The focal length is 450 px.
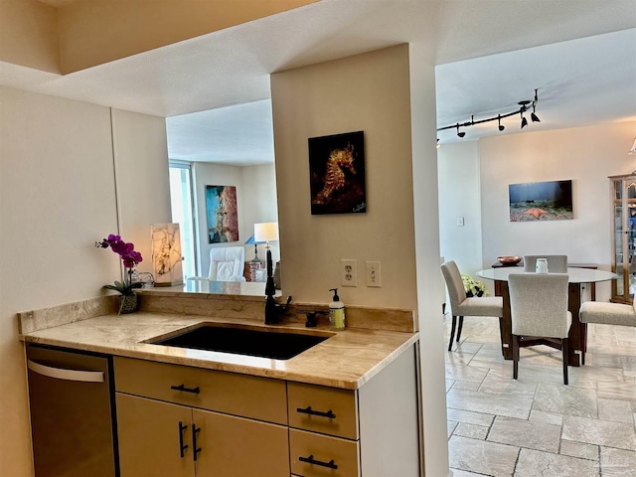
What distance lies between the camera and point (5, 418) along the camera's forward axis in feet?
7.48

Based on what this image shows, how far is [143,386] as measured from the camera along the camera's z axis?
6.23ft

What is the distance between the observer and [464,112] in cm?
455

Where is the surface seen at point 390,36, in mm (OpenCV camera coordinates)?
(291, -817, 1834)

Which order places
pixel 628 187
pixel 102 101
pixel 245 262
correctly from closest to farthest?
1. pixel 102 101
2. pixel 628 187
3. pixel 245 262

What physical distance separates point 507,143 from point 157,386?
5.61 m

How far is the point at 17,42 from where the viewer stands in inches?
78.8

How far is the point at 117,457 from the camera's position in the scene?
200cm

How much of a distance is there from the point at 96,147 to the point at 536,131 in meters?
5.33

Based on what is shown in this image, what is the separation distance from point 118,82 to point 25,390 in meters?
1.66

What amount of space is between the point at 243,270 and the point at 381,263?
5.42m

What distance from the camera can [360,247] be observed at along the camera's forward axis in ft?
6.87

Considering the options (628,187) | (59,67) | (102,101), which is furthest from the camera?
(628,187)

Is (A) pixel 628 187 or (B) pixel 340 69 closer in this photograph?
(B) pixel 340 69

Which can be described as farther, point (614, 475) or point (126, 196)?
point (126, 196)

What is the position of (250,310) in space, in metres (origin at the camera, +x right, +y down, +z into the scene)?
(-0.35, 0.38, 2.39)

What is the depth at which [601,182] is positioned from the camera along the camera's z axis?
570cm

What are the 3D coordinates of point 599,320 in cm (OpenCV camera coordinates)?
(237, 69, 383)

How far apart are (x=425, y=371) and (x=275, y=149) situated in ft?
4.18

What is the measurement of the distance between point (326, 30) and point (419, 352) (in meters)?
1.39

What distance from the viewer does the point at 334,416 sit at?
148 cm

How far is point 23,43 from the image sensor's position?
2023 mm
